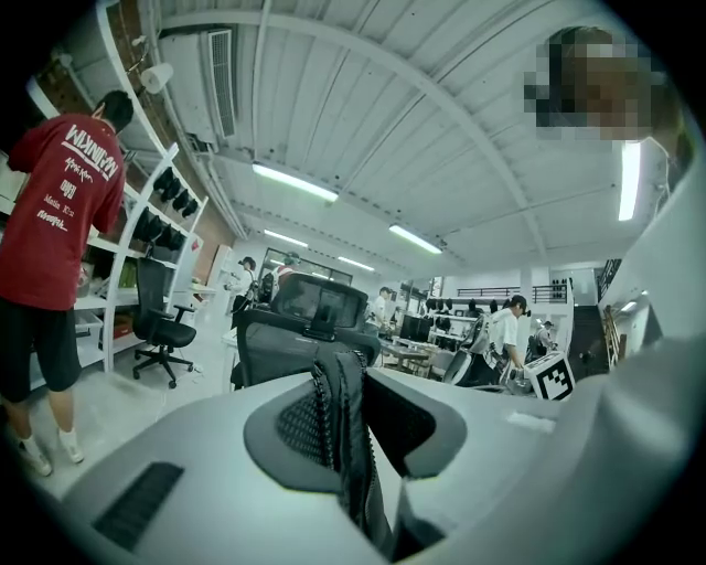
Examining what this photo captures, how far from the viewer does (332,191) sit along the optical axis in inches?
83.57

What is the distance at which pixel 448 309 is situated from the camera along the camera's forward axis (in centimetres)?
362.8

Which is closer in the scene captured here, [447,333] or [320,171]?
[320,171]

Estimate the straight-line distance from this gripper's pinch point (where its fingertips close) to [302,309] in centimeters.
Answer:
44.5

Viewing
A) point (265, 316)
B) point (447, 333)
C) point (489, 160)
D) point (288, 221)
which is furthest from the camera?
point (288, 221)

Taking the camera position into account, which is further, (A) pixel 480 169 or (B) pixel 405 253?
(B) pixel 405 253

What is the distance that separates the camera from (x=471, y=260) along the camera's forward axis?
3632mm

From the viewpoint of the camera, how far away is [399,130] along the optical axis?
135.1 centimetres

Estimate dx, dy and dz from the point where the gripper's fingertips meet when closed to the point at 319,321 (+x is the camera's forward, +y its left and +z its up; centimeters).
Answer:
(36.8, 10.4, -5.9)

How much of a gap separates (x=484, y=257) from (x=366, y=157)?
338.7 cm

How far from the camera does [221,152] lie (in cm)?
178.0

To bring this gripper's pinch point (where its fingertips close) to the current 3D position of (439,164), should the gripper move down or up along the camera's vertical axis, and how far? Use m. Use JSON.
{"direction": "up", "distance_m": 1.474}

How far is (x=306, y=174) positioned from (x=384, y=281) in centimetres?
397.2

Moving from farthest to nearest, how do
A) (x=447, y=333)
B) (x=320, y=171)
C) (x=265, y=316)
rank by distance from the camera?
(x=447, y=333) → (x=320, y=171) → (x=265, y=316)

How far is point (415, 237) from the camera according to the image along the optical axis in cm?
276.1

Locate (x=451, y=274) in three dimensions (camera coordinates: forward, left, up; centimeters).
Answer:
(476.5, -310.6, 29.0)

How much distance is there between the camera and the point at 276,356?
498 millimetres

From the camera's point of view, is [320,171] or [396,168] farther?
[320,171]

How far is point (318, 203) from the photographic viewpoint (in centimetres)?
313.1

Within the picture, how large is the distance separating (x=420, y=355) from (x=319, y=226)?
3.684 m

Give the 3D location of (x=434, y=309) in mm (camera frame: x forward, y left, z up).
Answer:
(3934, -2060, -657)

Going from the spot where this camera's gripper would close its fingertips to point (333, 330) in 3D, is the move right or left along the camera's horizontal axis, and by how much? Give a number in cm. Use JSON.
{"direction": "left", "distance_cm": 6.4}

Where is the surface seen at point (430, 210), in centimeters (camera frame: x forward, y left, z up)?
(249.2, -130.2, 121.7)

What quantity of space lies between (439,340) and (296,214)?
14.821 feet

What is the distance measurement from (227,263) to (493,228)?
6.288 meters

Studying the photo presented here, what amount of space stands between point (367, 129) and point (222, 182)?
327.5cm

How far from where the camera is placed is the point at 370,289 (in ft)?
17.965
